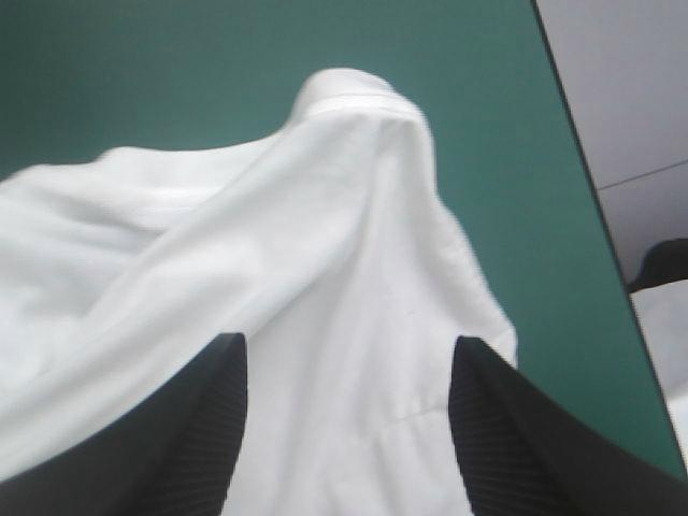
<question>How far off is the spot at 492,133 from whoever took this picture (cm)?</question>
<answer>Approx. 23.3 cm</answer>
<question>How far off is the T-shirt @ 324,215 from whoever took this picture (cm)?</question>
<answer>Approx. 22.9 cm</answer>
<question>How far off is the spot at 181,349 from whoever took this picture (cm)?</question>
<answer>Approx. 22.5 cm</answer>
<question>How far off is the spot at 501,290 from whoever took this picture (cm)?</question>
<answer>Approx. 23.2 cm</answer>
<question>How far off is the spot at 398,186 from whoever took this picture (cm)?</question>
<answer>Approx. 23.2 cm</answer>
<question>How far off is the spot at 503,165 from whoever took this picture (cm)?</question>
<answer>Approx. 23.3 cm</answer>
